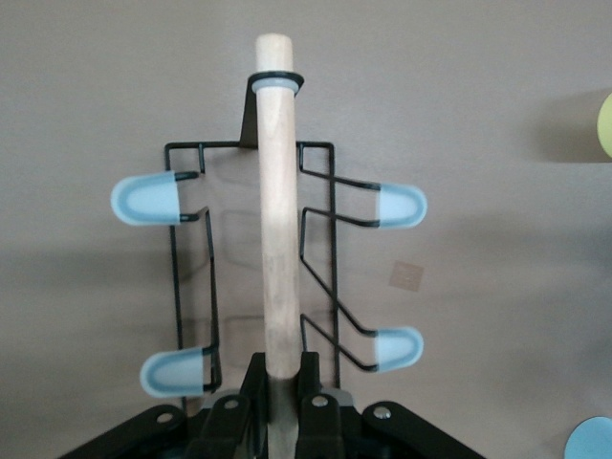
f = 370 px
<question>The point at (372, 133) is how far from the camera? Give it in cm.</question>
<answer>It's 32.1 cm away.</answer>
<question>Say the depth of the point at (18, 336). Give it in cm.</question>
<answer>The camera is 28.0 cm from the point at (18, 336).</answer>
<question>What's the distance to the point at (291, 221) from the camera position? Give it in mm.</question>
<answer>The depth is 135 mm.</answer>
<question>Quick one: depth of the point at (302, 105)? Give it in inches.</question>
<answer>Depth: 12.1 in.</answer>
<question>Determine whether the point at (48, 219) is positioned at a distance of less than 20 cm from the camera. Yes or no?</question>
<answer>no</answer>
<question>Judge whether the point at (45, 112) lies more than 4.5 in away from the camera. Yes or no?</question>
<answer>yes</answer>
